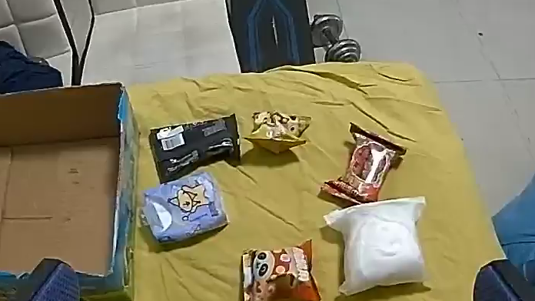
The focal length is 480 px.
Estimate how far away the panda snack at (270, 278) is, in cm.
52.7
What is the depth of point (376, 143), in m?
0.623
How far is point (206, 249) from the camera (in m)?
0.552
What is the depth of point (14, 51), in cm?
112.2
